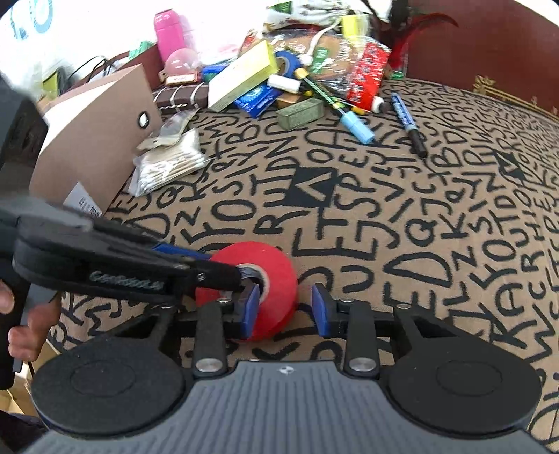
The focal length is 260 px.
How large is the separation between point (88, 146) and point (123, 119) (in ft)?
0.221

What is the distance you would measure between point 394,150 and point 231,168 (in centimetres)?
18.6

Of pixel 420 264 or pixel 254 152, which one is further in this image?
pixel 254 152

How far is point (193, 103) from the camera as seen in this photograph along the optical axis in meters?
0.375

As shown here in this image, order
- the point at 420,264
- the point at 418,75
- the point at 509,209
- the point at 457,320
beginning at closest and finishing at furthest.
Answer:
1. the point at 457,320
2. the point at 420,264
3. the point at 509,209
4. the point at 418,75

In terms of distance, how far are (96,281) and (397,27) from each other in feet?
1.818

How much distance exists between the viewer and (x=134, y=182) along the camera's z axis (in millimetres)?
262

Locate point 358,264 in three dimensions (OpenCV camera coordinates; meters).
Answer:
(0.054, 0.030, 0.193)

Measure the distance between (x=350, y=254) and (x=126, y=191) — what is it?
0.273m

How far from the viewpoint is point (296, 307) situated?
177 millimetres

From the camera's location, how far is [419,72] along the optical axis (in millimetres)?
409

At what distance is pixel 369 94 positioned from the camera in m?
0.293

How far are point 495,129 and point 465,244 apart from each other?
0.267 metres

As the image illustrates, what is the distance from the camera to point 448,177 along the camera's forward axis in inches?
9.50

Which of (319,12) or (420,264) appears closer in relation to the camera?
(420,264)

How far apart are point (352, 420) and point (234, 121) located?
14.50 inches

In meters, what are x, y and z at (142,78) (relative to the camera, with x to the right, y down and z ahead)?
(-0.199, -0.203, 0.275)

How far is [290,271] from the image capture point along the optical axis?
0.574ft

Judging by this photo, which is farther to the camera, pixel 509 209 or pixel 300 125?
pixel 300 125

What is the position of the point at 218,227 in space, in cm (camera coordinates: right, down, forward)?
(-6.2, 0.1, 22.9)

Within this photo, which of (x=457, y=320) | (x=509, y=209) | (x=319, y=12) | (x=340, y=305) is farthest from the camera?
(x=319, y=12)

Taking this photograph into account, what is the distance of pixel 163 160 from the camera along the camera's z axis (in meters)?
0.269

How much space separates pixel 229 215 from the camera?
0.237 metres
